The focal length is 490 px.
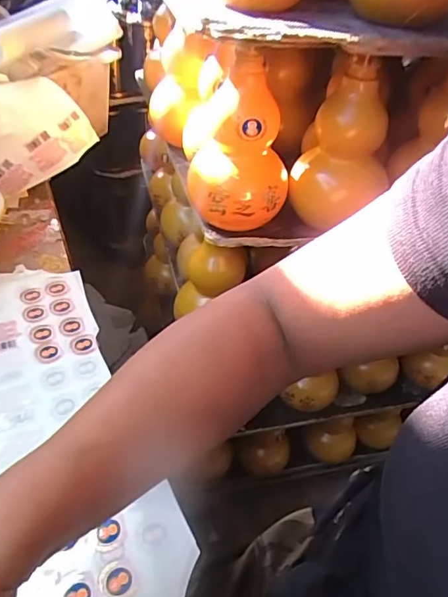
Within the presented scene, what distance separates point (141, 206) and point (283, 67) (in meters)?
0.976

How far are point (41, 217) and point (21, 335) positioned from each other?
0.237 metres

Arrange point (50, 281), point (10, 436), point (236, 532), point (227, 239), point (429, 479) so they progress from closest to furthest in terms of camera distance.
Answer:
point (429, 479)
point (10, 436)
point (227, 239)
point (50, 281)
point (236, 532)

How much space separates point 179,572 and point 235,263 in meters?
0.334

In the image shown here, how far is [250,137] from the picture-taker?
44.7cm

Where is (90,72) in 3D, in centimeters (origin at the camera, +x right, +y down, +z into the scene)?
(-19.7, -33.3, 73.5)

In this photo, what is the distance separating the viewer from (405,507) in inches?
8.93

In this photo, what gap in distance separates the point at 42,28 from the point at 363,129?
1.912 feet

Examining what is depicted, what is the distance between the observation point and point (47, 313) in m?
0.517

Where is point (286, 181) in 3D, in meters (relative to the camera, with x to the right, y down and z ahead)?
(0.065, -0.120, 0.509)

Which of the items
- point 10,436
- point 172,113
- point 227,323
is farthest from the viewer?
point 172,113

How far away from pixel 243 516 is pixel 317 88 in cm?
76.2

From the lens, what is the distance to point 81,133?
0.680m

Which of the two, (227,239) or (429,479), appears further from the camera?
(227,239)

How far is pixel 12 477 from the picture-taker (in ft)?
0.704

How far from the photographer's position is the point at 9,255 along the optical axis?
602mm

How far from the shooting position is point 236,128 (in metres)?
0.453

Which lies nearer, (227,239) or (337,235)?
(337,235)

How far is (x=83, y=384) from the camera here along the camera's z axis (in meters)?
0.446

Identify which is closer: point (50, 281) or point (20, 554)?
point (20, 554)

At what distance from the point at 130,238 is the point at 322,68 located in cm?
103.4

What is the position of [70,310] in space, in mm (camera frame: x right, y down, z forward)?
(-162, 13, 521)

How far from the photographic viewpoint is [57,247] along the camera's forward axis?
61.3cm
